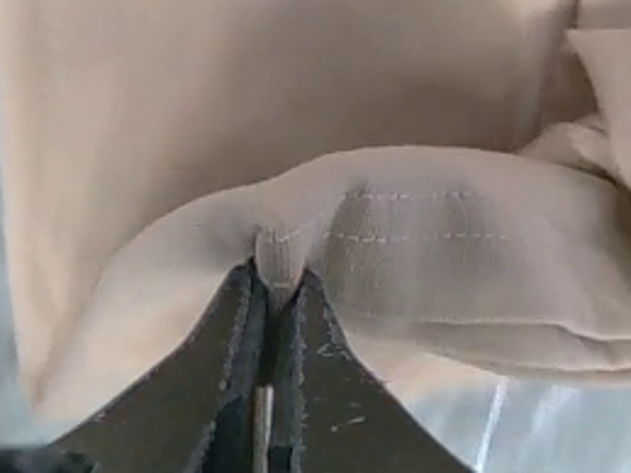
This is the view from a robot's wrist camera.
Q1. How far is the point at (266, 369) away from the point at (281, 84) in centimeters?
A1. 12.1 cm.

Q2. How much distance separates the camera from the point at (478, 240) in centimeters?
A2. 17.9 cm.

Q3. What distance separates the point at (281, 84) from the camera in centimeters?
A3. 22.0 cm.

Q4. Looking at this photo, is the point at (327, 391) or the point at (503, 423) farther from where the picture was taken?
A4. The point at (503, 423).

Q5. The point at (266, 369) nearer to the lens than the point at (539, 120)? Yes or no?
A5. Yes.

